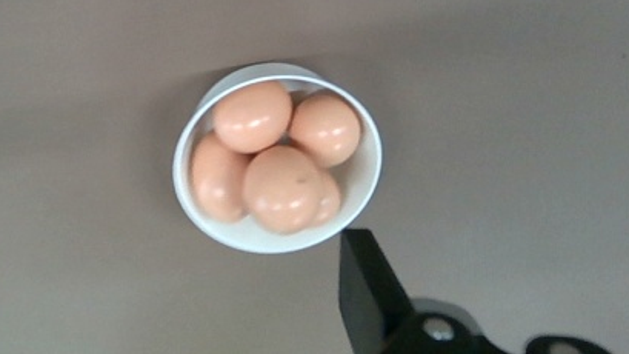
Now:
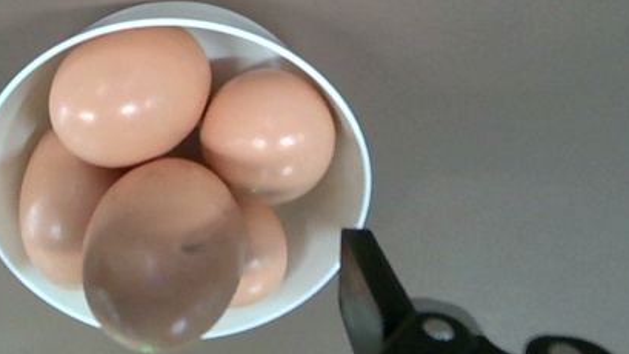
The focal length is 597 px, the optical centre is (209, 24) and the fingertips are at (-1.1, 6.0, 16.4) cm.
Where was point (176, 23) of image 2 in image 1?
[275, 77]
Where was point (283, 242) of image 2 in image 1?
[337, 192]
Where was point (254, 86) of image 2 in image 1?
[315, 104]
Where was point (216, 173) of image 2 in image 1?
[301, 150]
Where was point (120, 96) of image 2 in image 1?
[251, 116]
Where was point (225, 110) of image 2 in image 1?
[301, 118]
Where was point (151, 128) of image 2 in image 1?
[266, 131]
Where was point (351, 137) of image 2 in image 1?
[368, 128]
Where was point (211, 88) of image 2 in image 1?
[292, 108]
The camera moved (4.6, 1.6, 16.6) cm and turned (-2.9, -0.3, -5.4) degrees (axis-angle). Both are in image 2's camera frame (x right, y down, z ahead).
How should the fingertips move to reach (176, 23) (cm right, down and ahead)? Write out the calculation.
In image 1: (275, 77)
Lens distortion: small
Without the rotation = (275, 77) rotated by (2.9, 0.3, 5.4) degrees = (274, 53)
Shift in x = 274 - 176 = 98 px
Pixels from centre = 274 - 209 = 65 px
Depth = (focal length * move right - pixels from centre * move ahead) / shift = (597 * 4.6 - 65 * 16.6) / 98 = (2746.2 - 1079) / 98 = 1667.2 / 98 = 17.0 cm
Right of the camera = (x - centre x) * depth / focal length = (176 - 209) * 17.0 / 597 = -0.9 cm
Down from the camera = (y - centre y) * depth / focal length = (23 - 24) * 17.0 / 597 = 0.0 cm
Offset = (right, down, depth) - fingertips = (-0.9, 0.0, 17.0) - (-1.1, 6.0, 16.4) = (0.2, -6.0, 0.6) cm
If I closed now, would that point be between the fingertips? no
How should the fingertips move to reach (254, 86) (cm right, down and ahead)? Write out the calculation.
In image 1: (315, 104)
Lens distortion: small
Without the rotation = (315, 104) rotated by (2.9, 0.3, 5.4) degrees = (311, 83)
Shift in x = 311 - 254 = 57 px
Pixels from centre = 311 - 209 = 102 px
Depth = (focal length * move right - pixels from centre * move ahead) / shift = (597 * 4.6 - 102 * 16.6) / 57 = (2746.2 - 1693.2) / 57 = 1053 / 57 = 18.5 cm
Right of the camera = (x - centre x) * depth / focal length = (254 - 209) * 18.5 / 597 = 1.4 cm
Down from the camera = (y - centre y) * depth / focal length = (86 - 24) * 18.5 / 597 = 1.9 cm
Offset = (right, down, depth) - fingertips = (1.4, 1.9, 18.5) - (-1.1, 6.0, 16.4) = (2.5, -4.1, 2.1) cm
If I closed now, would that point be between the fingertips? no
